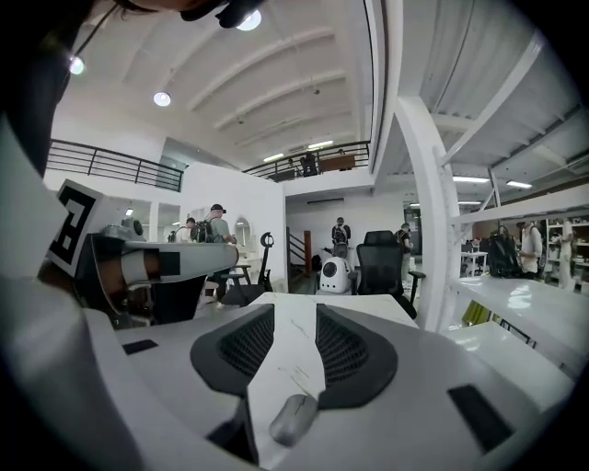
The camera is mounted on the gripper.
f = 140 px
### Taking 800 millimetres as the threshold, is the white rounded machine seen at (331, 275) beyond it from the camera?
Yes.

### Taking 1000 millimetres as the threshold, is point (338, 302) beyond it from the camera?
No.

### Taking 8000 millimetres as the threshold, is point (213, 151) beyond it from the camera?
No.

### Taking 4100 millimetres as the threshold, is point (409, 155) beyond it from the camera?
No.

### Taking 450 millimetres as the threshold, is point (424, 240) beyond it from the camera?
Yes.

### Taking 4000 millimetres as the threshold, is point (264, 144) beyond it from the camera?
Yes.

